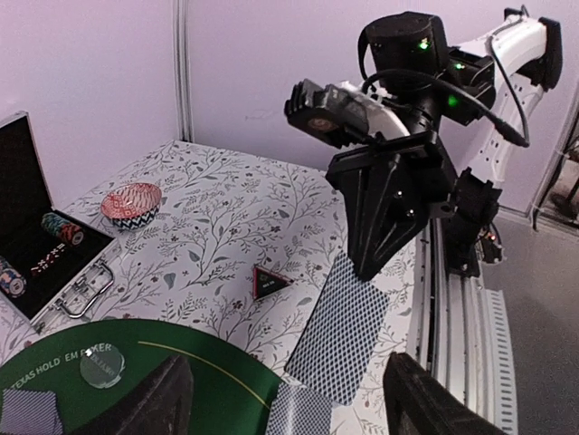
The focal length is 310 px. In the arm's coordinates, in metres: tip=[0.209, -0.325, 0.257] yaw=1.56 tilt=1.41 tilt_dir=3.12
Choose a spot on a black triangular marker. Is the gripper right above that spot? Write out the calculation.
Black triangular marker: at (268, 283)
Going straight down, the gripper lands: below the image
Error right in the image ≈ -0.014 m
Error up in the image ≈ 0.263 m
Image right, in the arm's axes = (cos(yaw), sin(yaw)) = (cos(1.56), sin(1.56)) = (0.011, 1.000)
Image up, in the arm's axes = (-sin(yaw), cos(yaw)) = (-1.000, 0.011)
Move = error right × image right + error up × image up = -0.014 × (0.011, 1.000) + 0.263 × (-1.000, 0.011) = (-0.263, -0.011) m
Goal = tip + move = (0.209, -0.325) + (-0.263, -0.011) = (-0.054, -0.336) m
Length of the move = √((-0.263)² + (-0.011)²) = 0.263 m
Lined up (within 0.02 m)? 0.263 ≥ 0.02, so no
